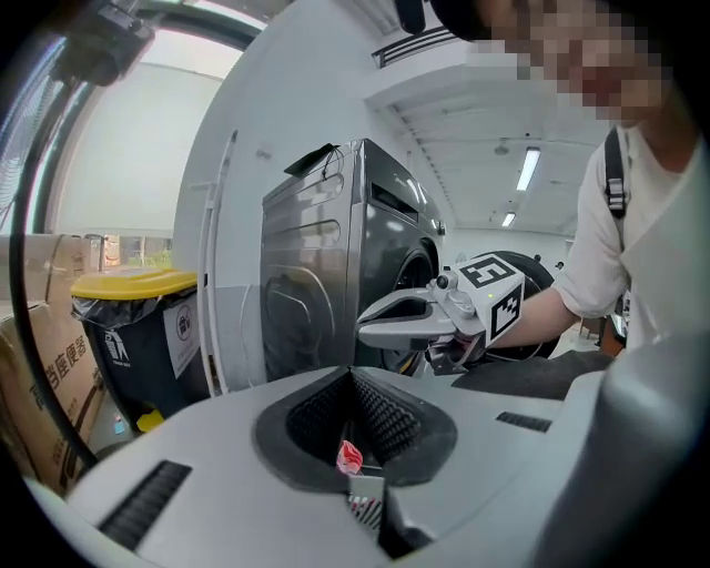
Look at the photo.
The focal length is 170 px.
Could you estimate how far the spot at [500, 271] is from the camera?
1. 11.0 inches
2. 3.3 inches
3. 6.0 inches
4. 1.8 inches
3
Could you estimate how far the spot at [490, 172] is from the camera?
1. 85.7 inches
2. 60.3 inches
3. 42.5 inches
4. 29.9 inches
1
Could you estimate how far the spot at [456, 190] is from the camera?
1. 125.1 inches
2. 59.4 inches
1
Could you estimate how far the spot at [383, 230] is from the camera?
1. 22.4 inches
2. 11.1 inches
2
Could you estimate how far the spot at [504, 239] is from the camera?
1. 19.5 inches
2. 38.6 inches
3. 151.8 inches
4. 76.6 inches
3
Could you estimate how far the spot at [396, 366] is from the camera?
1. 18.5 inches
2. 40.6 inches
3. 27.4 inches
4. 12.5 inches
1
